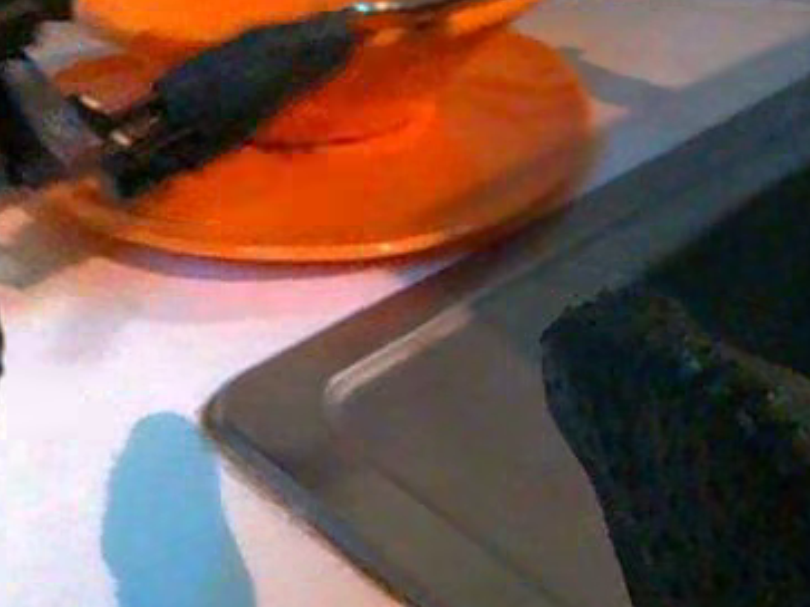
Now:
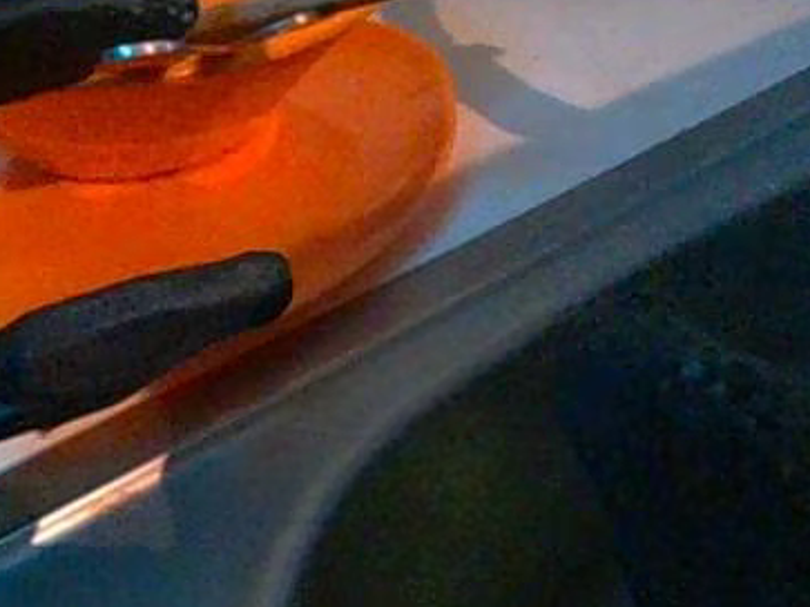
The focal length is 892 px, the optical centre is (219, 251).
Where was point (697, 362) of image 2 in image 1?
on the gripper
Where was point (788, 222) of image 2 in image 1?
out of view
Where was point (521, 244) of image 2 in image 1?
[661, 175]
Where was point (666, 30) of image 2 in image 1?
[717, 32]
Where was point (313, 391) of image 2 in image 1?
[542, 271]
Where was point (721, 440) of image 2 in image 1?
on the gripper
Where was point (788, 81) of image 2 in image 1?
out of view
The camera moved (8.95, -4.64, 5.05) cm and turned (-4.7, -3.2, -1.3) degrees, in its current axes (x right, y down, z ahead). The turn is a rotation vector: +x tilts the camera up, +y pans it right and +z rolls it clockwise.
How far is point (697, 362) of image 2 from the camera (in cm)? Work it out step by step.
Same point in image 1: it moves with the camera, so can't triangulate
Depth: about 7.9 cm
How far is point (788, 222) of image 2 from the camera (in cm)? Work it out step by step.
Same point in image 1: out of view, so can't triangulate
Depth: about 26.8 cm
